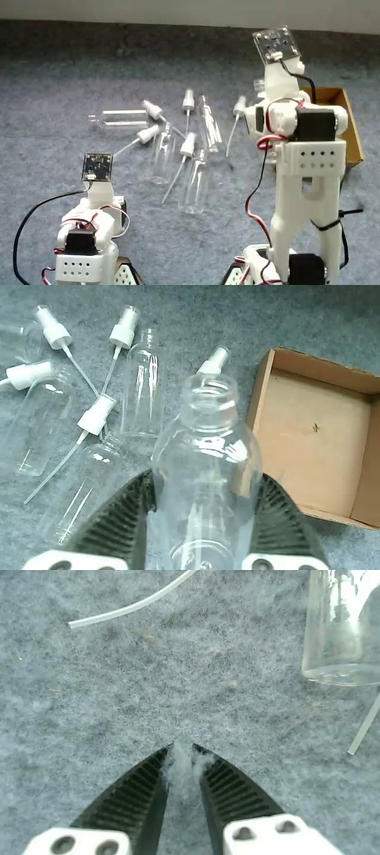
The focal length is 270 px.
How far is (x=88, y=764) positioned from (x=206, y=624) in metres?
0.095

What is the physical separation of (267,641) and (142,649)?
2.58 inches

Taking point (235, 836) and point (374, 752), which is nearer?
point (235, 836)

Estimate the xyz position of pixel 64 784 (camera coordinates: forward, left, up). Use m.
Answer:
(0.138, 0.064, -0.037)

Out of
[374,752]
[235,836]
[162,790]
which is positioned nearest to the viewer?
[235,836]

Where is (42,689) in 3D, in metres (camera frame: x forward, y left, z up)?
(0.142, 0.078, 0.012)

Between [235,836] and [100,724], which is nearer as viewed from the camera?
[235,836]

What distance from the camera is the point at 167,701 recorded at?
0.140 meters

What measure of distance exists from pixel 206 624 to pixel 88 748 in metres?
0.090

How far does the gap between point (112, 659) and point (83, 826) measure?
8.8 cm

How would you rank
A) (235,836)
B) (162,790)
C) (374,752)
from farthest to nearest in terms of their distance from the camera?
(374,752), (162,790), (235,836)

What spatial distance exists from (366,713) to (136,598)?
0.134 metres

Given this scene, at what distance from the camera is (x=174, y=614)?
14.4cm

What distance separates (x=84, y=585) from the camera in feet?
0.481

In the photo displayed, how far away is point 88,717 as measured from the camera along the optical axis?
0.141m

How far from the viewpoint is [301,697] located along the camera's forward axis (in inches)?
5.45

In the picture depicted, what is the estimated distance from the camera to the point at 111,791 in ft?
0.321

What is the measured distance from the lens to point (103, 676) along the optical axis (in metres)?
0.142

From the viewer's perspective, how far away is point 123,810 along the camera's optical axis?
0.297 feet

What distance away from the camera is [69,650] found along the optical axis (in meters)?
0.144

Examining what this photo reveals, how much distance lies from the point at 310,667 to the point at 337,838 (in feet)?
0.280

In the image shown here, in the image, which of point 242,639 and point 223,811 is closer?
point 223,811

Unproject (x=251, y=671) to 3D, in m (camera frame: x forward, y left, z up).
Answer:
(0.140, -0.032, 0.021)
